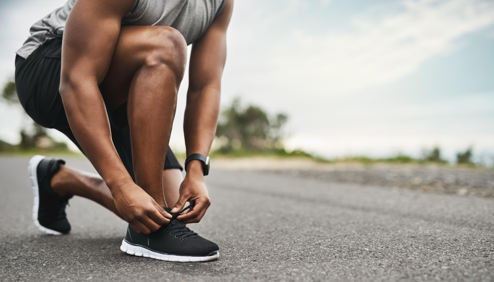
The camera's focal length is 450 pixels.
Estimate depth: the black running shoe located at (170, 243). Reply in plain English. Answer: In camera coordinates, the black running shoe located at (170, 243) has a depth of 1.18 meters.
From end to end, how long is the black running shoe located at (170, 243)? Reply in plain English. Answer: Along its longest axis, the black running shoe located at (170, 243) measures 0.25 meters.
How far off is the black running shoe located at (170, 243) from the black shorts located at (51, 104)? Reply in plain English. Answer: The distance separating the black shorts located at (51, 104) and the black running shoe located at (170, 243) is roughly 0.56 meters.
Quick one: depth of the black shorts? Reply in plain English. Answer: The black shorts lies at roughly 1.34 meters from the camera.
